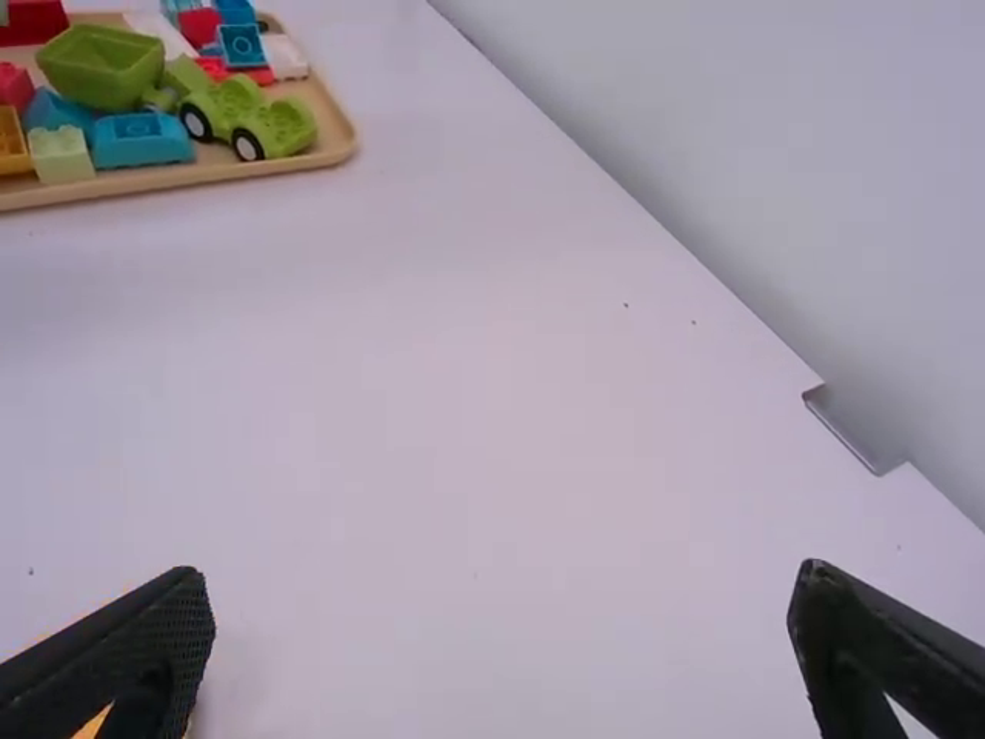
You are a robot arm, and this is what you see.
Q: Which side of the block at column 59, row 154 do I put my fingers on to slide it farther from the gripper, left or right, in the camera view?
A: Right.
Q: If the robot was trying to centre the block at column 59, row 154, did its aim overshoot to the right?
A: Yes.
